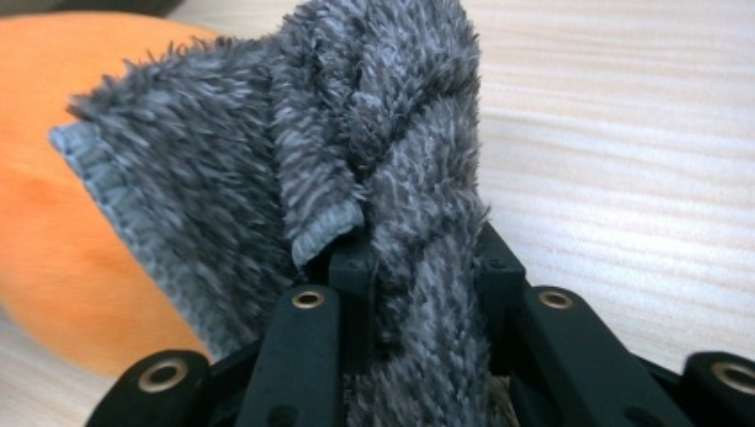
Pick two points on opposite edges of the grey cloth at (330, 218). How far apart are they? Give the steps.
True size: about 7.6 cm
Opposite edges: (120, 234), (484, 207)
Size in the image = sqrt((484 - 120)^2 + (234 - 207)^2) = 365 px
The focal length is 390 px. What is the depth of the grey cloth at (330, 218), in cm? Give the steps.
Distance = focal length * true size / size in the image = 390 * 7.6 / 365 = 8.1 cm
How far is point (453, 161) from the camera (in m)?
0.08
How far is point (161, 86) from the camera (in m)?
0.08
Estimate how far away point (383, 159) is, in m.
0.09
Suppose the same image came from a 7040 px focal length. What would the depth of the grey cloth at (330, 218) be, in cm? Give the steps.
Distance = focal length * true size / size in the image = 7040 * 7.6 / 365 = 146.6 cm
